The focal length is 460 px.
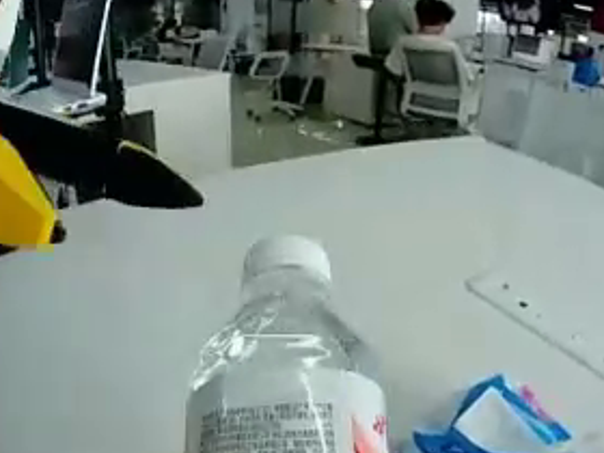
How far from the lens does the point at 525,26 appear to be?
3.062 m

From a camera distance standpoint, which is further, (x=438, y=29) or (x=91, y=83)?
(x=438, y=29)

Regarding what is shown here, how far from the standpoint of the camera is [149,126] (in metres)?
1.915

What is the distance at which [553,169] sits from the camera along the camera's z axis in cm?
93.0

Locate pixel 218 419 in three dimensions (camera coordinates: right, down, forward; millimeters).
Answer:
(-19, 44, 97)

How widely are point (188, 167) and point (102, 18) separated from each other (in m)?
1.510

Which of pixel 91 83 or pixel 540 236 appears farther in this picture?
pixel 91 83

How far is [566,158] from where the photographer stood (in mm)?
1076

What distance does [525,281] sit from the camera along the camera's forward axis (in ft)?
1.576

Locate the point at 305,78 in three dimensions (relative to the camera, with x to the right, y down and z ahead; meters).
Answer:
(0.046, -1.550, 4.603)

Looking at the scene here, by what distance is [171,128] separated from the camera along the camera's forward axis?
6.583ft

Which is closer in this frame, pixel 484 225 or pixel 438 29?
pixel 484 225

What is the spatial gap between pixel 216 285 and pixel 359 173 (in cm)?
40.7

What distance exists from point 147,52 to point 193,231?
507.8 centimetres

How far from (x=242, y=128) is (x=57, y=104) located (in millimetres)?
3314

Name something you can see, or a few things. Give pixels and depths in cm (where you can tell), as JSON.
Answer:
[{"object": "long white power strip", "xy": [589, 344], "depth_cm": 37.8}, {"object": "white table", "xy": [93, 344], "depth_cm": 35.7}, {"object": "clear water bottle", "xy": [287, 451]}]

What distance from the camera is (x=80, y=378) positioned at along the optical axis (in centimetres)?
32.0

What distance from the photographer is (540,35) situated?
3.013m
